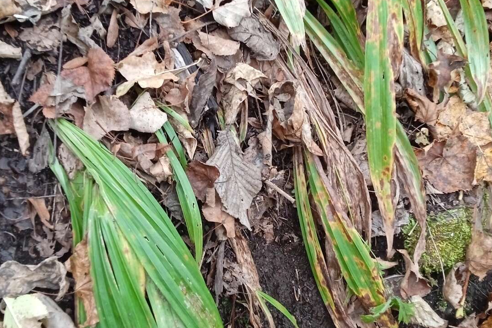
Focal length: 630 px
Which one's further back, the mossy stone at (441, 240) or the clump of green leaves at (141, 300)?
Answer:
the mossy stone
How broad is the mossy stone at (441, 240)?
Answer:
0.074 meters
